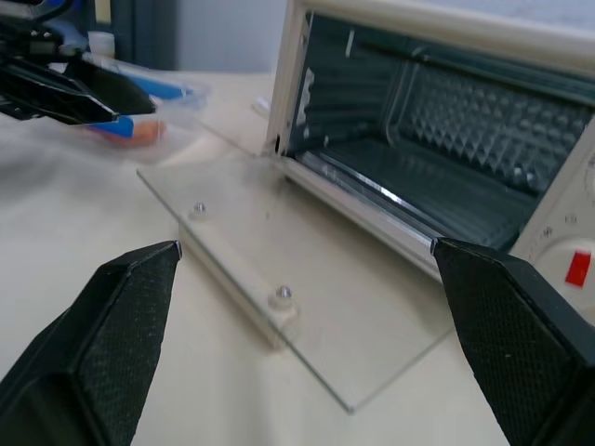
Operator: Distance of pixel 409,198 from the lens, in millimetres? Digits only.
Robot: 357
Operator: For this image, determine the depth of pixel 492,291. (in millimetres) Digits only.
Robot: 75
Operator: depth of pixel 406,85
(in millimetres) Digits only.
Robot: 466
Operator: Of pixel 217,246 and pixel 274,416, which lies nearer to the camera?
Robot: pixel 274,416
Operator: Let me know how far beyond pixel 104,271 pixel 385,301 sits along the viewing direction. (in millimetres) Digits only.
Robot: 196
